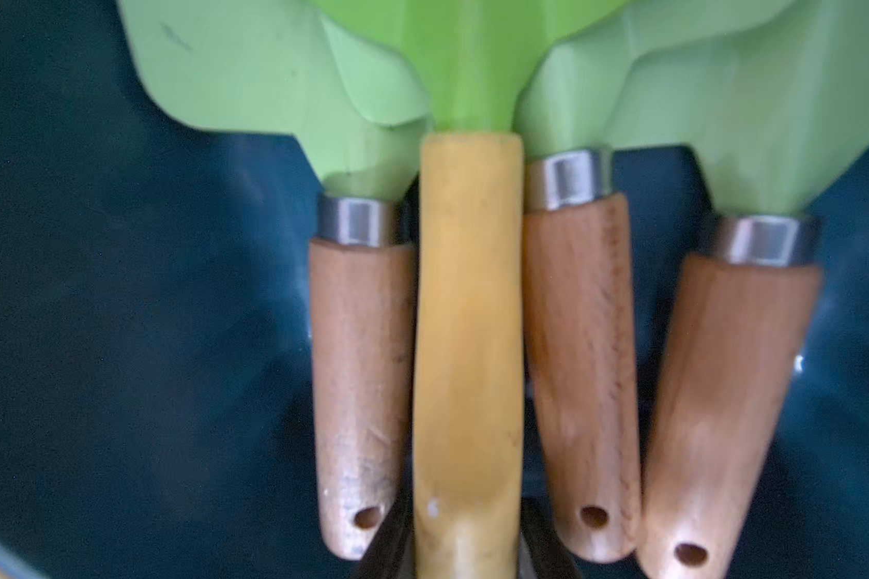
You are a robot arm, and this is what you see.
- the pointed green shovel located at 234,63 side-to-side offset (mm): 40 left
- Gripper-view vertical move to the pointed green shovel located at 234,63: up
